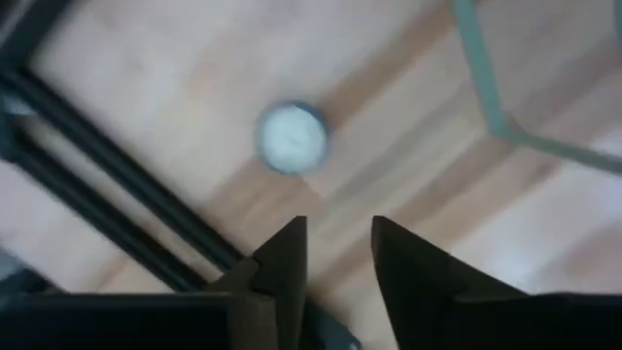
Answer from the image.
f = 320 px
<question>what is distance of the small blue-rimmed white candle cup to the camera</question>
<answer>0.282 metres</answer>
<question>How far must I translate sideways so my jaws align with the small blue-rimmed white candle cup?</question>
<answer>left by 0.029 metres</answer>
